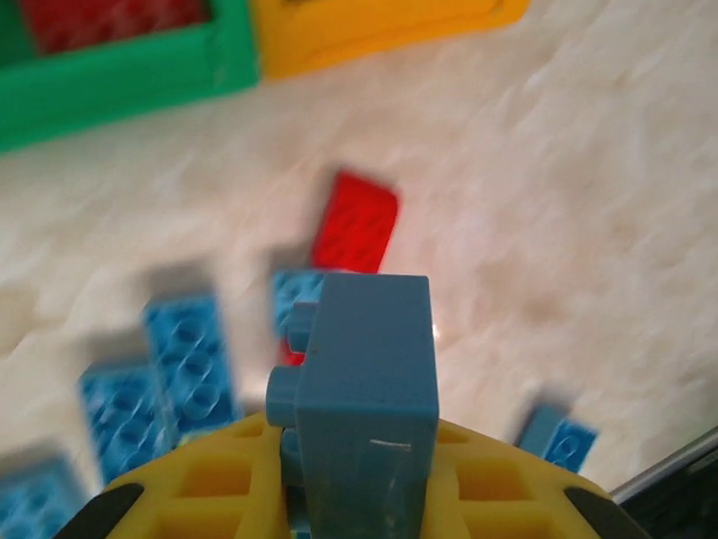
> Let me know whether the blue brick located at x=368, y=379 is farther from the camera than 32 mm. Return a boolean.
true
> Let me know whether point x=672, y=85 is farther from the camera than 500 mm. Return a boolean.
false
> Let me know whether point x=96, y=232 is farther from the camera than 96 mm. Return a boolean.
true
> Let me know whether point x=176, y=185 is farther from the camera than 150 mm. Return a boolean.
true
> Let me know whether point x=101, y=496 is farther from the camera than 30 mm. Return a boolean.
true
